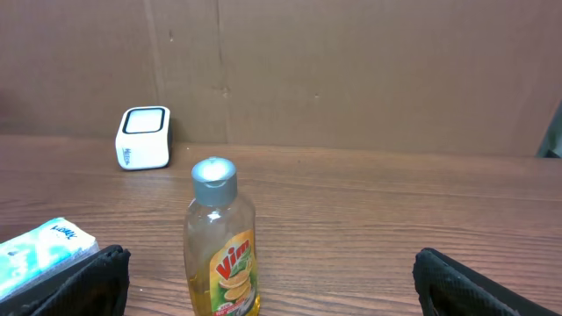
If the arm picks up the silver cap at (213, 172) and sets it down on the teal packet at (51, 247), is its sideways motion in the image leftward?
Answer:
Yes
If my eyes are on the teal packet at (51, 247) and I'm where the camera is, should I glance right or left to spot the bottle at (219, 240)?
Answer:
Right
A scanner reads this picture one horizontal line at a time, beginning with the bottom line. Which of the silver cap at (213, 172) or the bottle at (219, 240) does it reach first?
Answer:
The bottle
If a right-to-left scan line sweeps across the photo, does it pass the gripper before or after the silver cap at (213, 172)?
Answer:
Before
